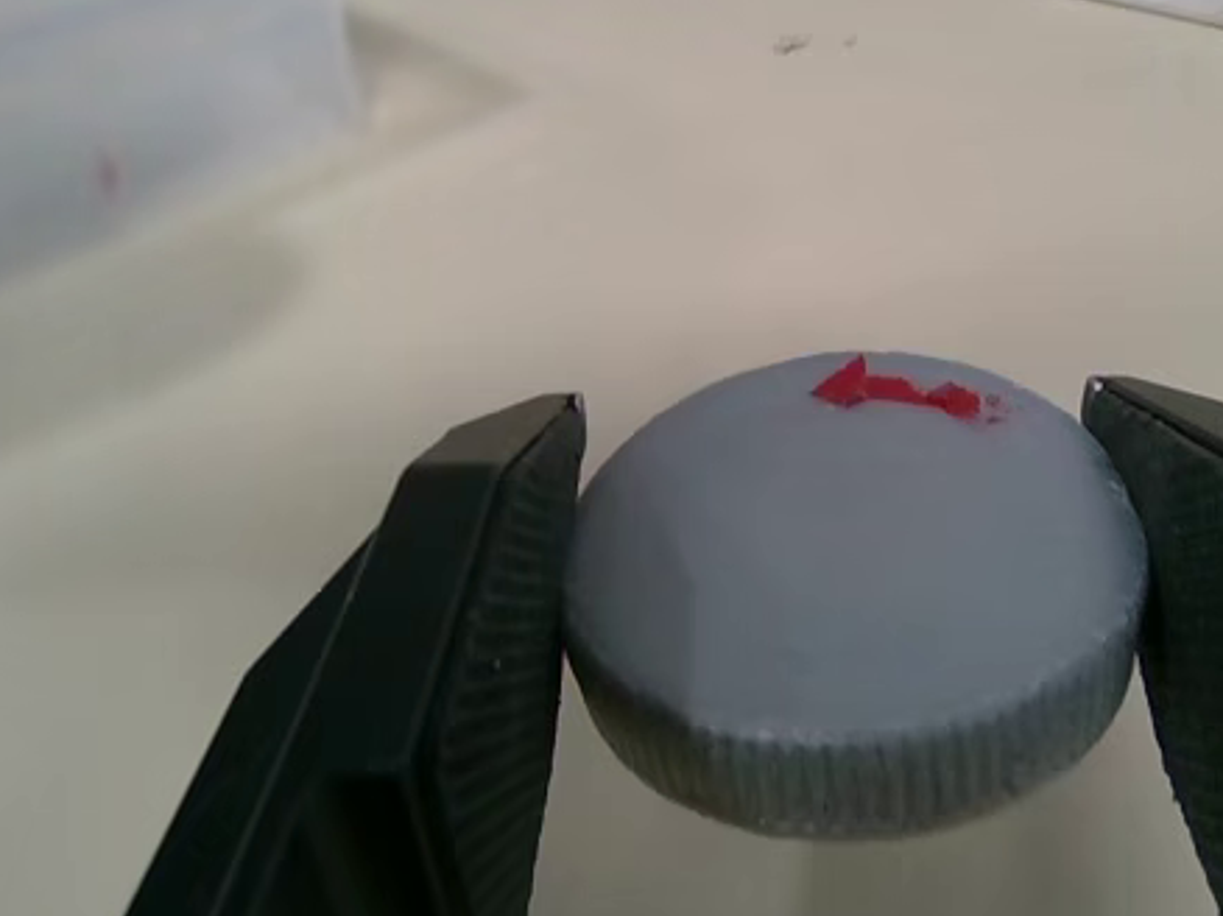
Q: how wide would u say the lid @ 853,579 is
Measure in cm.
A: 4.3 centimetres
